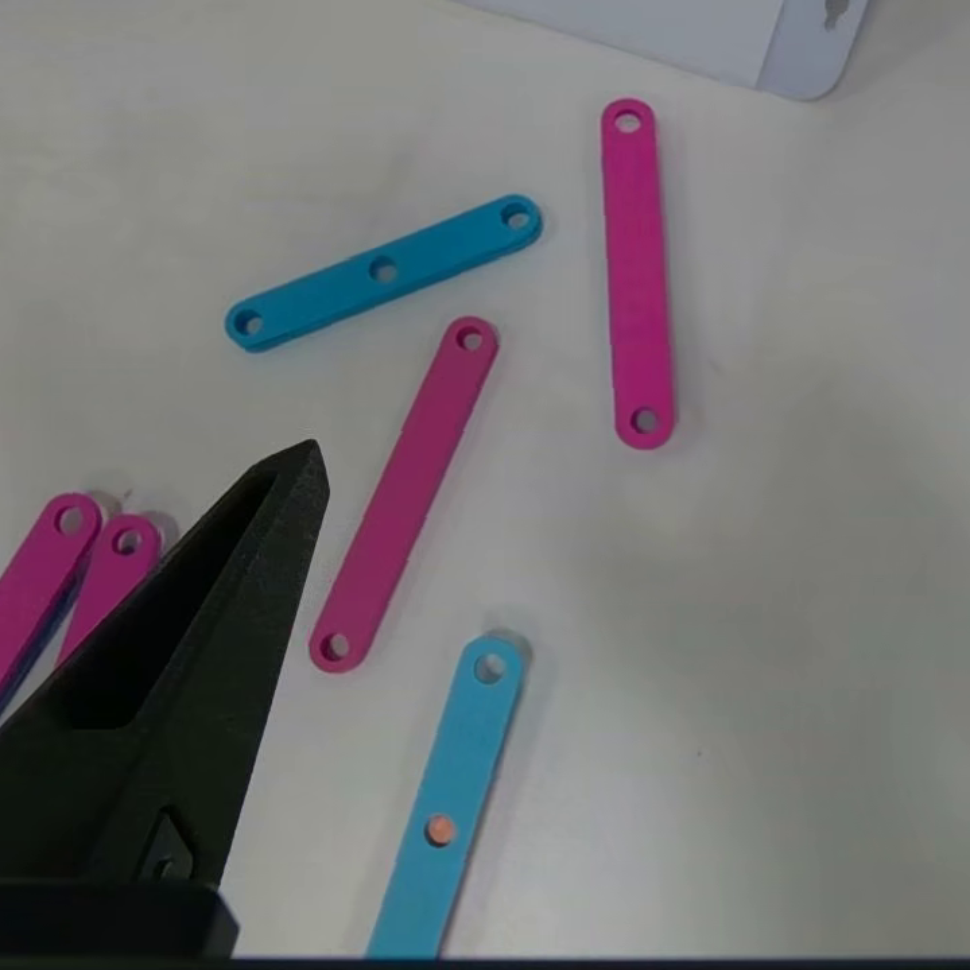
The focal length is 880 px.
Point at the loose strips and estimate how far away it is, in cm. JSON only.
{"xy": [408, 491], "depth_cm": 29.2}
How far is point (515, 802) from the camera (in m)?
0.275
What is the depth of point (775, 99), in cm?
32.8
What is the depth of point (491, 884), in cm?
27.0
